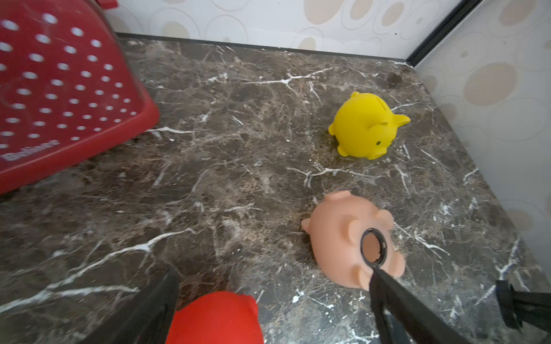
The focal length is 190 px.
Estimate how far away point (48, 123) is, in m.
0.202
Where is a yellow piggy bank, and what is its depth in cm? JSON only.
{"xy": [364, 127], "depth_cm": 33.6}
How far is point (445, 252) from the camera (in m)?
0.385
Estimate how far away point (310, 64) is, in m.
0.496
